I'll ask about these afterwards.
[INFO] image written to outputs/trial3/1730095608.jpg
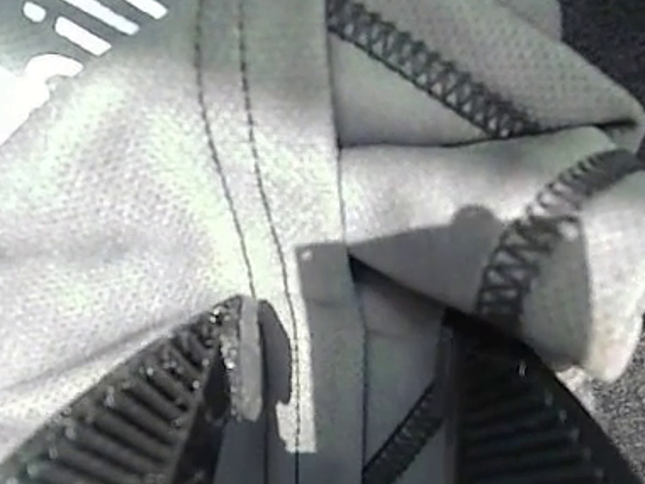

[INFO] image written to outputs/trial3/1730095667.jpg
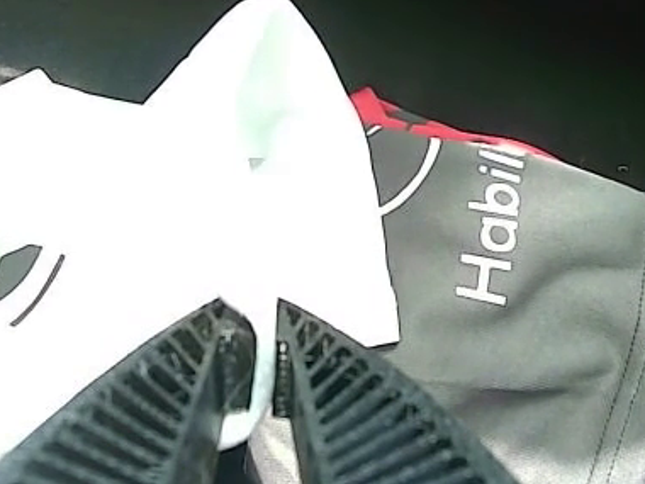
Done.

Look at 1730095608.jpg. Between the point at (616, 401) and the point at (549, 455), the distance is 10.7 cm.
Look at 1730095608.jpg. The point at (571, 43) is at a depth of 15.4 cm.
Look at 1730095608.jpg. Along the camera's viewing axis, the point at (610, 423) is 19.4 cm out.
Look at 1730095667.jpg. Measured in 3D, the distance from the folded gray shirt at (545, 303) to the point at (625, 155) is 11.8 cm.
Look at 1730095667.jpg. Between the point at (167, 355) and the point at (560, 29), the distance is 32.9 cm.
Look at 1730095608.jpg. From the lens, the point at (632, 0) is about 15.0 cm away.
